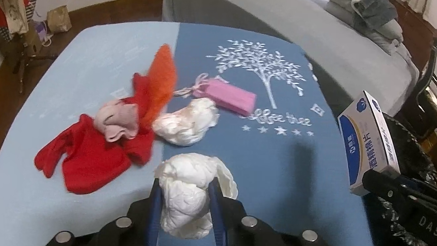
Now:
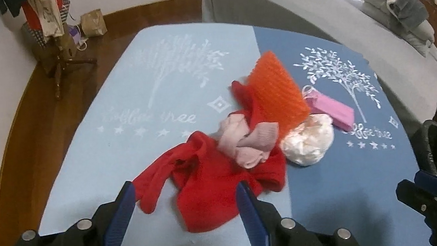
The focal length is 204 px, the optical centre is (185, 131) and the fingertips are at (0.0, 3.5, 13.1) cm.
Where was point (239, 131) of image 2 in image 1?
[108, 112]
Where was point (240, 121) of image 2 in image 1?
[114, 105]
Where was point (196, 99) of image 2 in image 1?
[103, 90]
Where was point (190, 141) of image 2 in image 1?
[79, 121]
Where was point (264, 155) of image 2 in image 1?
[128, 132]
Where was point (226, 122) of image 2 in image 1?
[103, 105]
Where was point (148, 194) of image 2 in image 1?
[45, 163]
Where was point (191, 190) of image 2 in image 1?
[73, 159]
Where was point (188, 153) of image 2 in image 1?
[76, 131]
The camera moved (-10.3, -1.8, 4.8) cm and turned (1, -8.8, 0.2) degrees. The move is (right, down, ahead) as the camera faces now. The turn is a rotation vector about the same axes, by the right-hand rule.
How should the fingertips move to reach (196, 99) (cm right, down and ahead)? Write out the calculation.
In image 1: (103, 90)
Lens distortion: too large to triangulate
Depth by eye ≈ 28.2 cm
Right of the camera = (x - centre x) × depth / focal length = (196 - 185) × 28.2 / 204 = 1.5 cm
Down from the camera = (y - centre y) × depth / focal length = (99 - 131) × 28.2 / 204 = -4.4 cm
From the fingertips = (right, down, depth) - fingertips = (1.5, -4.4, 28.2) - (0.0, 3.5, 13.1) = (1.5, -7.9, 15.1) cm
Would the fingertips close on that exact spot? no
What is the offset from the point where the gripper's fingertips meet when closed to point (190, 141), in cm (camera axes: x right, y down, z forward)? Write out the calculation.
In image 1: (79, 121)
Lens distortion: too large to triangulate
Depth by eye ≈ 20.1 cm
Right of the camera = (x - centre x) × depth / focal length = (190 - 185) × 20.1 / 204 = 0.5 cm
Down from the camera = (y - centre y) × depth / focal length = (141 - 131) × 20.1 / 204 = 1.0 cm
From the fingertips = (right, down, depth) - fingertips = (0.5, 1.0, 20.1) - (0.0, 3.5, 13.1) = (0.5, -2.5, 7.0) cm
Would the fingertips close on that exact spot? no
